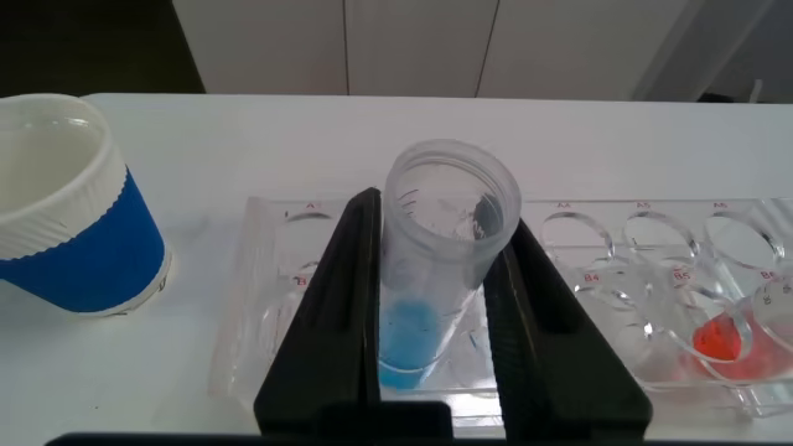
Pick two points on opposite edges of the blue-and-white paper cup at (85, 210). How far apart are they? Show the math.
Actual size ≈ 10.5 cm
Edge pixels: (85, 102), (85, 314)
Size in pixels = 314 - 102 = 212 px
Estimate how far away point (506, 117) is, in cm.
32.6
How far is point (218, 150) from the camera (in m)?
0.293
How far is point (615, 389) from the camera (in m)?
0.067
